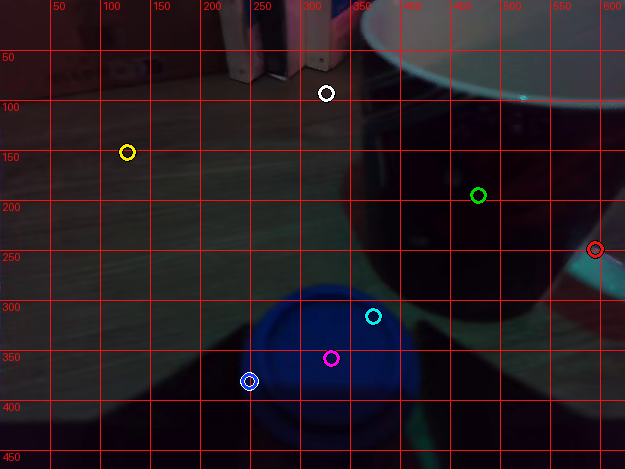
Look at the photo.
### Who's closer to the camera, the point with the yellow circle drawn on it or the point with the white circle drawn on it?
point with the yellow circle drawn on it

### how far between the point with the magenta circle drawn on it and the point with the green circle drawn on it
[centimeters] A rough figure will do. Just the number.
5

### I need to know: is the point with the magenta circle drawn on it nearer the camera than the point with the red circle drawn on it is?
yes

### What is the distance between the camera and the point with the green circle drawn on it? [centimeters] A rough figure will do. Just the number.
10

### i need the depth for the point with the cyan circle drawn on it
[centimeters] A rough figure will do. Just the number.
10

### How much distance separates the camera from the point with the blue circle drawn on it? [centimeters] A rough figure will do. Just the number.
9

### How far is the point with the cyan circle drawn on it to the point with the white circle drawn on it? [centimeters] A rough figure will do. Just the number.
18

